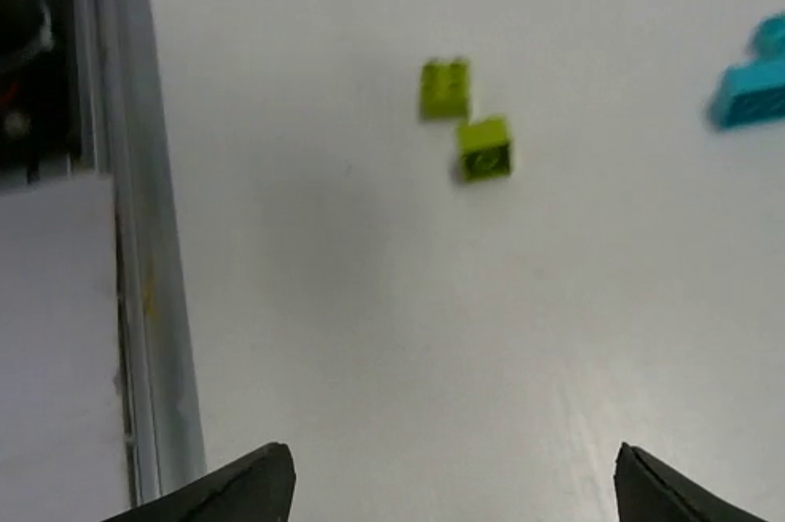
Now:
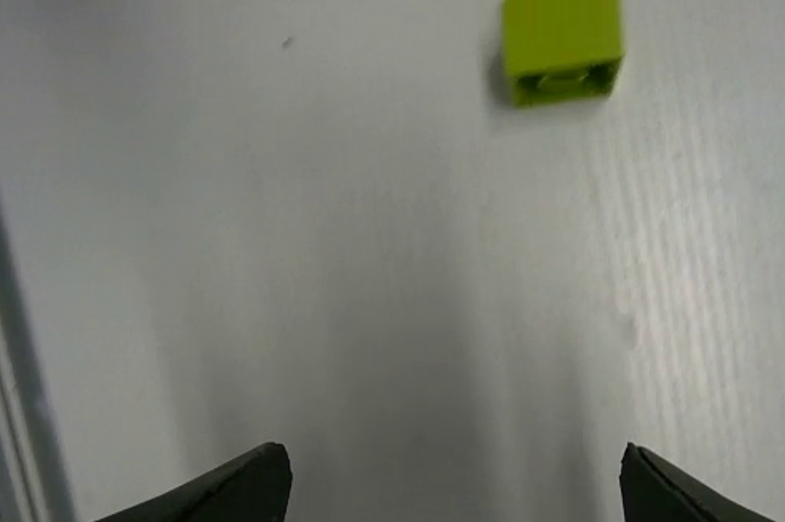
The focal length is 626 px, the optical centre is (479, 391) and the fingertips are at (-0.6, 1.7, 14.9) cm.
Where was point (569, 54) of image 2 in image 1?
[488, 138]
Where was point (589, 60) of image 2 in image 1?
[496, 141]
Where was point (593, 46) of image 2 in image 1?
[497, 133]
